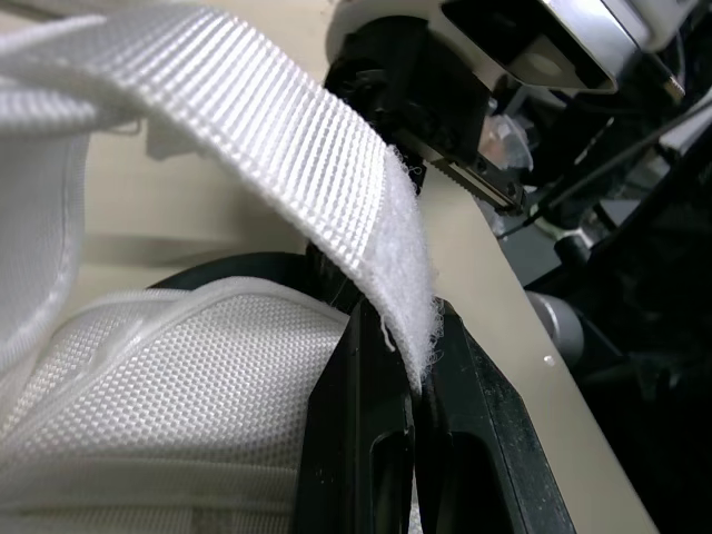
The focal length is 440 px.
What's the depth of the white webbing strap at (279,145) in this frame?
About 58 mm from the camera.
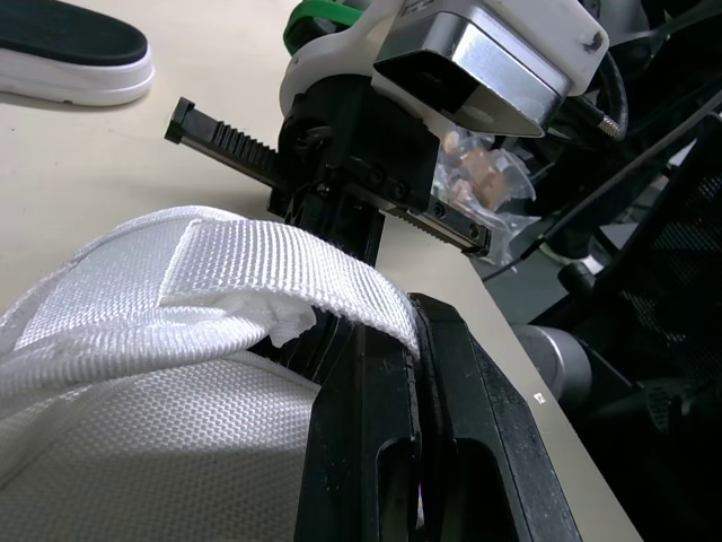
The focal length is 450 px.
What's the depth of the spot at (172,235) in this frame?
About 76 mm from the camera.
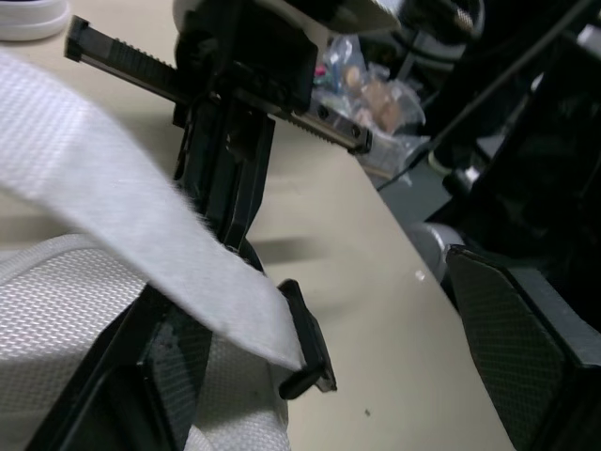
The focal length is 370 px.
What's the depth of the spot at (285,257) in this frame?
About 186 mm from the camera.
